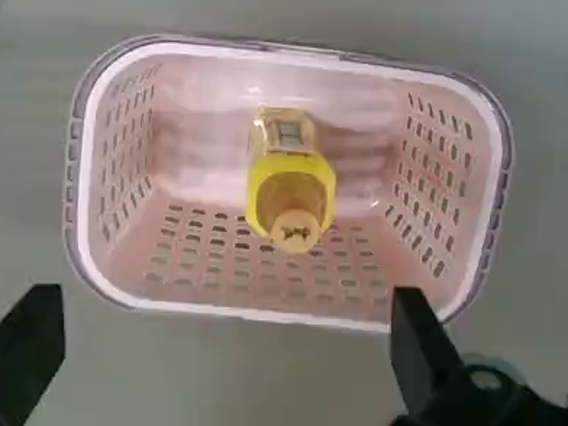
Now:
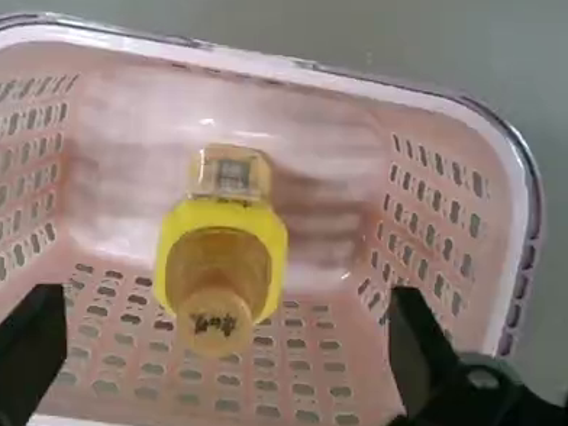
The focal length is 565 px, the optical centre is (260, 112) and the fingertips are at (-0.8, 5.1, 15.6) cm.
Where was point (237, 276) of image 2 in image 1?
[307, 202]
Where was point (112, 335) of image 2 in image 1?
[207, 253]
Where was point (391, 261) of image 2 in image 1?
[409, 190]
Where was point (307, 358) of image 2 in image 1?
[350, 263]
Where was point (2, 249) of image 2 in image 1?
[124, 197]
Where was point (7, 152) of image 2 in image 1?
[125, 127]
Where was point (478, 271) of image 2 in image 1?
[470, 192]
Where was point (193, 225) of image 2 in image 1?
[272, 171]
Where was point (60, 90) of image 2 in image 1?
[150, 76]
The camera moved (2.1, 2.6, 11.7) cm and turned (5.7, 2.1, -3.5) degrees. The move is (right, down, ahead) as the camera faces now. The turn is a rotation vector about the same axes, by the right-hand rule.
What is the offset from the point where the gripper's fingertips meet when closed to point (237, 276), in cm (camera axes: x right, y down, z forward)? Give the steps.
In image 1: (307, 202)
Lens distortion: small
Corrected for the turn = (307, 202) rotated by (-5.7, -2.1, 3.5) degrees = (280, 263)
Parallax in x = 280 - 237 = 43 px
Pixels from centre = 280 - 260 = 20 px
Depth = (focal length * move right - pixels from centre * move ahead) / parallax = (565 * 2.1 - 20 * 11.7) / 43 = (1186.5 - 234) / 43 = 952.5 / 43 = 22.2 cm
Right of the camera = (x - centre x) * depth / focal length = (237 - 260) * 22.2 / 565 = -0.9 cm
Down from the camera = (y - centre y) * depth / focal length = (276 - 112) * 22.2 / 565 = 6.4 cm
Offset = (right, down, depth) - fingertips = (-0.9, 6.4, 22.2) - (-0.8, 5.1, 15.6) = (-0.1, 1.3, 6.6) cm
If I closed now, would that point be between the fingertips? no
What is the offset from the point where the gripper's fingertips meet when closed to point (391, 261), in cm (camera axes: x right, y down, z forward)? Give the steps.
In image 1: (409, 190)
Lens distortion: small
Corrected for the turn = (409, 190) rotated by (-5.7, -2.1, 3.5) degrees = (383, 256)
Parallax in x = 383 - 391 = -8 px, too small to triangulate
Depth ≈ 38.6 cm
Right of the camera = (x - centre x) * depth / focal length = (391 - 260) * 38.6 / 565 = 8.9 cm
Down from the camera = (y - centre y) * depth / focal length = (261 - 112) * 38.6 / 565 = 10.2 cm
Offset = (right, down, depth) - fingertips = (8.9, 10.2, 38.6) - (-0.8, 5.1, 15.6) = (9.7, 5.1, 23.0) cm
If I closed now, would that point be between the fingertips? no
